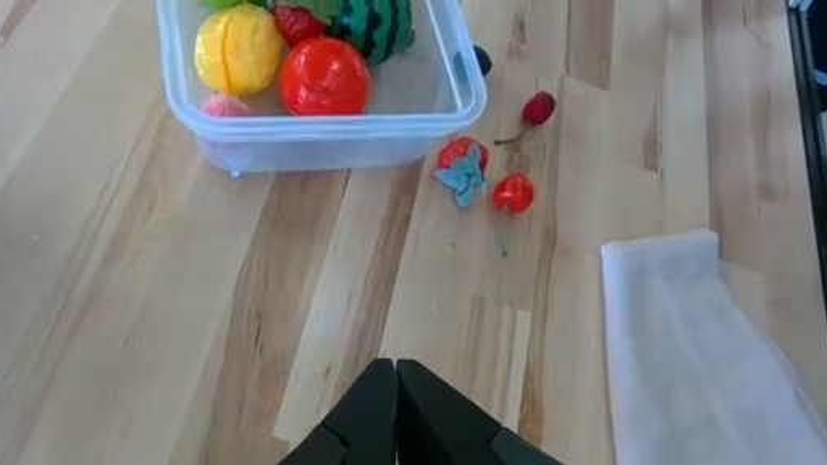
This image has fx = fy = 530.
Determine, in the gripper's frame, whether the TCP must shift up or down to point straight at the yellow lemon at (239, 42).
Up
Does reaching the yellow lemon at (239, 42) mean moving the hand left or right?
Left
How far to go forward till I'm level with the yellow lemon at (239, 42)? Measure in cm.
Around 23.9 cm
